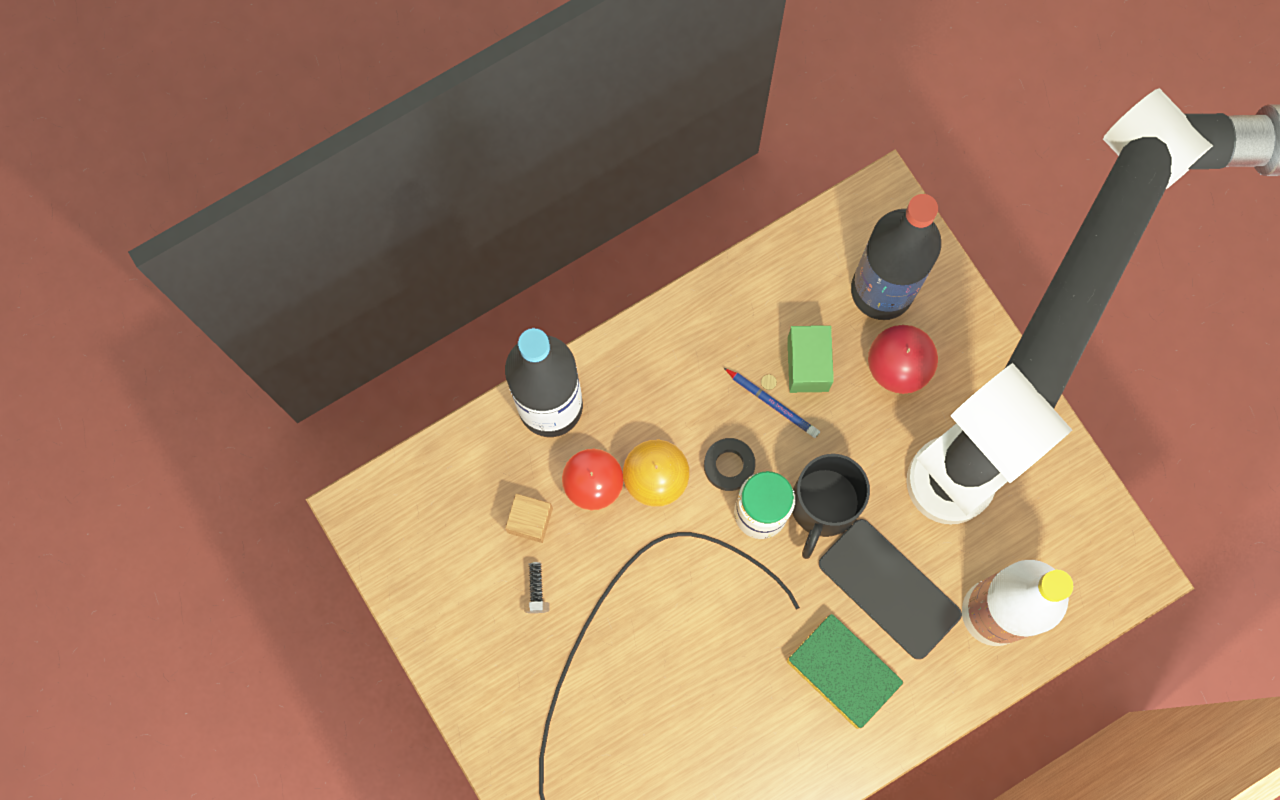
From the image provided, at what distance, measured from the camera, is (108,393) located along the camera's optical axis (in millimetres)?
2618

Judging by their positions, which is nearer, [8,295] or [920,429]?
[920,429]

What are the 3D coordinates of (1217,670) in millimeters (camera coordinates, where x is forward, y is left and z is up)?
(2524, -855, -400)

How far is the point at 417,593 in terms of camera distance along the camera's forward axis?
1942 mm

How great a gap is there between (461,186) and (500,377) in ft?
1.861

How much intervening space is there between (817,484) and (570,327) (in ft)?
2.532

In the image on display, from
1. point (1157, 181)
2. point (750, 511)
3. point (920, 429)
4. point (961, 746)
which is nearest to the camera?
point (1157, 181)

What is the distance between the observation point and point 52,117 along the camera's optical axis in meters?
2.712

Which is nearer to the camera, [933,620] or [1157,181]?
[1157,181]

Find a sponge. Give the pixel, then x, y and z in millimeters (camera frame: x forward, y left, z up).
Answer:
[845,671], at (1887, -227, -300)

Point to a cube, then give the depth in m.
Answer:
(529, 518), 1.918 m

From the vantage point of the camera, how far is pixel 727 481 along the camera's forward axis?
194.9 cm

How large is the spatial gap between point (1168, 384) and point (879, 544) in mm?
880

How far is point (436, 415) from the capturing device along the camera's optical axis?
8.559 feet

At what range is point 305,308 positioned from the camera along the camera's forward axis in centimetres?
217.8

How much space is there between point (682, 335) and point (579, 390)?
177mm

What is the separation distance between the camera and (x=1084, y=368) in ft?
8.595

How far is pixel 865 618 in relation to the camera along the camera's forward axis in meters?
1.934

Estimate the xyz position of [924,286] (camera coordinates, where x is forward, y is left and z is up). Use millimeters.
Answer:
(2015, -336, 134)
